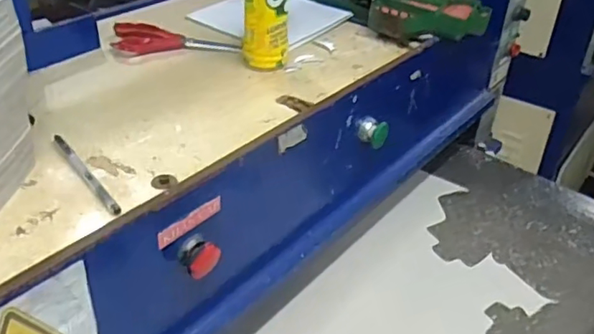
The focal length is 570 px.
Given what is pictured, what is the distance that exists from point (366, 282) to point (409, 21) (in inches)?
15.52

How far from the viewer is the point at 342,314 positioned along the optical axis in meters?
0.813

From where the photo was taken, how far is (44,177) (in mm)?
550

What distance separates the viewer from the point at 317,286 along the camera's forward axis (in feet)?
2.783

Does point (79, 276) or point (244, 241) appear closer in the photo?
point (79, 276)

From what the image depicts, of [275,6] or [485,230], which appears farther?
[485,230]

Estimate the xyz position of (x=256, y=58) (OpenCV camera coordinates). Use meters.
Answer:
(-0.054, -0.144, 0.759)

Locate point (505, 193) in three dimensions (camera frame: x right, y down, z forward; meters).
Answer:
(0.402, 0.052, 1.105)

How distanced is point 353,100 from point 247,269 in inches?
9.80

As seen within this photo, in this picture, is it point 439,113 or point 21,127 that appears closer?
point 21,127

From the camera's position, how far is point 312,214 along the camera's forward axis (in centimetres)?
76.4

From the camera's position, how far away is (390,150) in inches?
34.98

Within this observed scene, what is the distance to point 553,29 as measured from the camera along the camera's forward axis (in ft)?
5.551

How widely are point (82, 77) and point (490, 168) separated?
82.0 cm

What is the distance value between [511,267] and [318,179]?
400mm

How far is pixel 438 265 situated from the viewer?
919 mm

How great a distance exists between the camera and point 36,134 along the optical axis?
597 mm

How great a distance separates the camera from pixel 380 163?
0.870 m

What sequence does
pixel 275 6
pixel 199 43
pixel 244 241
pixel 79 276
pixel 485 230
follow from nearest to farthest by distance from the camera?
pixel 79 276 → pixel 244 241 → pixel 275 6 → pixel 199 43 → pixel 485 230

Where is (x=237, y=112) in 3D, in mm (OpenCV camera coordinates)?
(-69, -64, 669)

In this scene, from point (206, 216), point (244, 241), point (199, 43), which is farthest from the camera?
point (199, 43)

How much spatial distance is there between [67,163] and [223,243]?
17.8cm

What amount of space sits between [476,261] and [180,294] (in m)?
0.525
